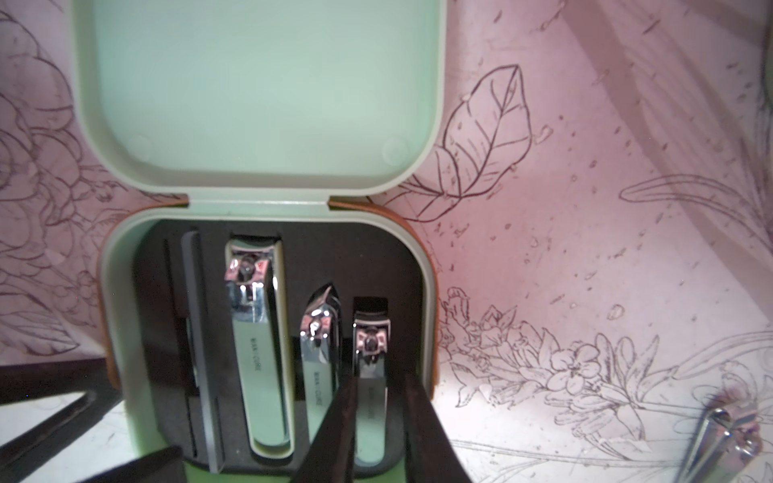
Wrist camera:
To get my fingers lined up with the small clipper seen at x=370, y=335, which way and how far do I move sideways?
Left by 4 millimetres
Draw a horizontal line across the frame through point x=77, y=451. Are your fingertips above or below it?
Above
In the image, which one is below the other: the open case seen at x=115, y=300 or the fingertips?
The fingertips
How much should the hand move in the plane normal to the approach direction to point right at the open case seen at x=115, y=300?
Left by 87 millimetres, then up by 31 millimetres
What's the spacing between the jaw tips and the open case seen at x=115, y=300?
93 millimetres
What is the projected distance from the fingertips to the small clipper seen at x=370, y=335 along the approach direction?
6 millimetres
